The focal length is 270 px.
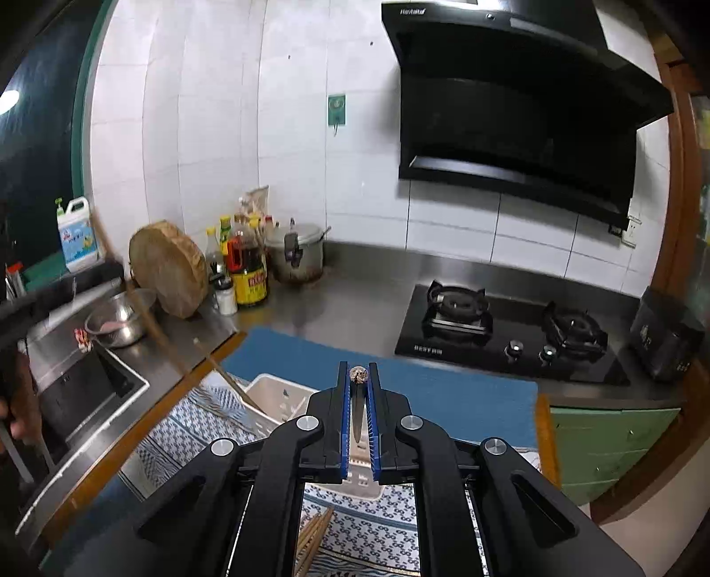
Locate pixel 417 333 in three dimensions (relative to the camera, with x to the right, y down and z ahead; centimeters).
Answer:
(17.1, 8.4, 72.6)

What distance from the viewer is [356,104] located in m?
0.809

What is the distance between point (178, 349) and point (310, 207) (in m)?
0.735

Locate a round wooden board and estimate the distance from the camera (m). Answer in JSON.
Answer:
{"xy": [169, 266], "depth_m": 0.662}

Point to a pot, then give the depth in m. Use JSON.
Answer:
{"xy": [297, 253], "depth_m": 0.837}

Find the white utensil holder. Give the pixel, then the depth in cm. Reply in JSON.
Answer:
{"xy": [278, 400], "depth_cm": 35.5}

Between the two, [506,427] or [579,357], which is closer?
[506,427]

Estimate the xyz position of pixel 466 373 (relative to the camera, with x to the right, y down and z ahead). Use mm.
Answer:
(227, 146, 509)

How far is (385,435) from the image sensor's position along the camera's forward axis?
0.078 m

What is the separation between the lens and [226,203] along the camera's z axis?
91.5cm

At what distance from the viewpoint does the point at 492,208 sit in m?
0.834

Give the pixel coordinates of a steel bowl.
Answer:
(120, 318)

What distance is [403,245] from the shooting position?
1.011 metres

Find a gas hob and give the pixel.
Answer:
(510, 337)

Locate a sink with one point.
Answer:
(84, 395)

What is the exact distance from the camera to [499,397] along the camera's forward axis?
454 millimetres

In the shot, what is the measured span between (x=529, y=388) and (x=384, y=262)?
0.715m

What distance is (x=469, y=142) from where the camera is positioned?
2.284ft

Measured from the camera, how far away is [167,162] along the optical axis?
66.4 cm

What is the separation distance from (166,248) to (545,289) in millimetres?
1282

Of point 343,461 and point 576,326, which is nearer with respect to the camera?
point 343,461

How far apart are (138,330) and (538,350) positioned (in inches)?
45.66

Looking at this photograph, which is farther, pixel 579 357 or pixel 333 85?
pixel 333 85
